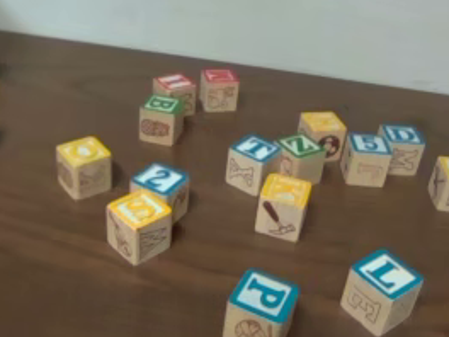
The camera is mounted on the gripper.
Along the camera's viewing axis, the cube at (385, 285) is 30.2 centimeters out.
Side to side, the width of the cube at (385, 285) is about 4.4 centimeters.
